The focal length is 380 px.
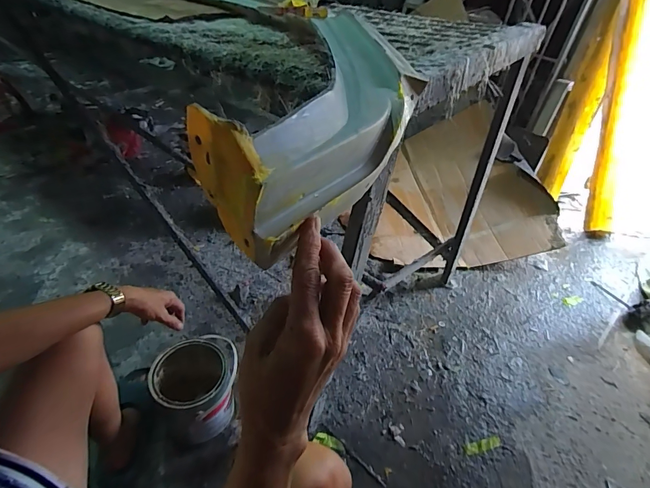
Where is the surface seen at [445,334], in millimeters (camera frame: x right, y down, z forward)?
(375, 281, 1170)

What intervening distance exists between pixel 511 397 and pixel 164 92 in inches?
94.23

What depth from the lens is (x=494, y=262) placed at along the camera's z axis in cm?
138.9

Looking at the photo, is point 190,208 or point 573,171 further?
point 573,171

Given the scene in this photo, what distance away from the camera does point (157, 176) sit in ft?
5.443

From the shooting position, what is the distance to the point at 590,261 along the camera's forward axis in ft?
4.823

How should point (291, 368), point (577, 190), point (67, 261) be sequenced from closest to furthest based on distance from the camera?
point (291, 368) < point (67, 261) < point (577, 190)

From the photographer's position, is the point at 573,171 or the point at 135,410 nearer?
the point at 135,410

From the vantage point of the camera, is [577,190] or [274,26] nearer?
[274,26]

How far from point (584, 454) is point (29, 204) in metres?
2.003

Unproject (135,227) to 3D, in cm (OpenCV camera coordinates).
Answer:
(-70.7, -6.3, 140.6)

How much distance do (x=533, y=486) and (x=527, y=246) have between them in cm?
80.5

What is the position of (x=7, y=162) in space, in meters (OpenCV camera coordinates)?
(-1.393, -0.357, 1.652)

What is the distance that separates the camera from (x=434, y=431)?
953mm

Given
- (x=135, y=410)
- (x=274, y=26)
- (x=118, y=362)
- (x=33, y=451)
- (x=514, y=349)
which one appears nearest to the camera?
(x=33, y=451)

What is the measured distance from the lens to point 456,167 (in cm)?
171.4

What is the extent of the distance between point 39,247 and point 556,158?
80.43 inches

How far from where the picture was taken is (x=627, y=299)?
4.402 feet

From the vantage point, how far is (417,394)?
1021 mm

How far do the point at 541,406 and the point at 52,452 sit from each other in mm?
1092

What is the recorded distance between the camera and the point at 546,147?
1.626 metres

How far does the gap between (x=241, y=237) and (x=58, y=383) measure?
0.459 metres

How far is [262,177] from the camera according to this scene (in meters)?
0.228
